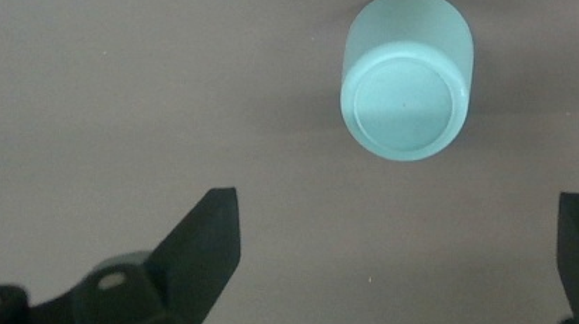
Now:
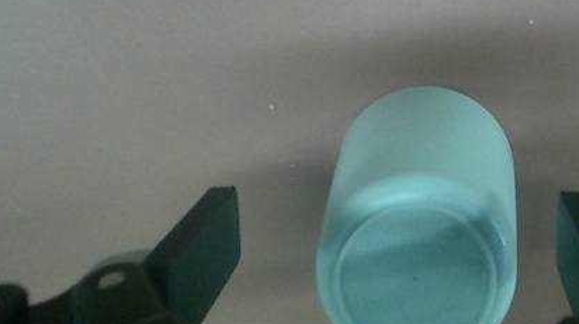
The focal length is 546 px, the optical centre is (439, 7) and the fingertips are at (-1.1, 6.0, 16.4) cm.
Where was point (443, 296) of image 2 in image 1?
[421, 117]
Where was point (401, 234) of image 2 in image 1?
[395, 77]
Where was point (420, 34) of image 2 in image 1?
out of view
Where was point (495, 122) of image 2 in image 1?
[462, 18]
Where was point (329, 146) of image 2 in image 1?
[341, 26]
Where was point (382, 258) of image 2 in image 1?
[383, 92]
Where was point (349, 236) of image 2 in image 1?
[361, 77]
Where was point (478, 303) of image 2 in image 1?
[443, 123]
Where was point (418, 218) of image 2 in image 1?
[407, 68]
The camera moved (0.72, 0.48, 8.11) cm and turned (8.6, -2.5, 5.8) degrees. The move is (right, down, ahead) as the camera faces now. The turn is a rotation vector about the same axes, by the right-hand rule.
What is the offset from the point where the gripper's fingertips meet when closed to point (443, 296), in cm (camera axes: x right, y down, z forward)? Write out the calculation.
In image 1: (421, 117)
Lens distortion: small
Corrected for the turn = (421, 117) rotated by (-8.6, 2.5, -5.8) degrees = (461, 206)
Shift in y = 206 - 296 = -90 px
Pixels from centre = 206 - 7 = 199 px
Depth = (focal length * move down - pixels from centre * move ahead) / shift = (546 * 0.48 - 199 * 8.11) / (-90) = (262.08 - 1613.89) / (-90) = -1351.81 / (-90) = 15.0 cm
Right of the camera = (x - centre x) * depth / focal length = (443 - 439) * 15.0 / 546 = 0.1 cm
Down from the camera = (y - centre y) * depth / focal length = (296 - 7) * 15.0 / 546 = 7.9 cm
From the fingertips = (right, down, depth) - fingertips = (0.1, 7.9, 15.0) - (-1.1, 6.0, 16.4) = (1.2, 1.9, -1.4) cm
Is that point where the fingertips would close? no
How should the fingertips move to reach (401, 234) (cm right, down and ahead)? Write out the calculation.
In image 1: (395, 77)
Lens distortion: small
Corrected for the turn = (395, 77) rotated by (-8.6, 2.5, -5.8) degrees = (430, 165)
Shift in y = 165 - 234 = -69 px
Pixels from centre = 165 - 7 = 158 px
Depth = (focal length * move down - pixels from centre * move ahead) / shift = (546 * 0.48 - 158 * 8.11) / (-69) = (262.08 - 1281.38) / (-69) = -1019.3 / (-69) = 14.8 cm
Right of the camera = (x - centre x) * depth / focal length = (401 - 439) * 14.8 / 546 = -1.0 cm
Down from the camera = (y - centre y) * depth / focal length = (234 - 7) * 14.8 / 546 = 6.2 cm
From the fingertips = (right, down, depth) - fingertips = (-1.0, 6.2, 14.8) - (-1.1, 6.0, 16.4) = (0.1, 0.2, -1.6) cm
Is that point where the fingertips would close? yes
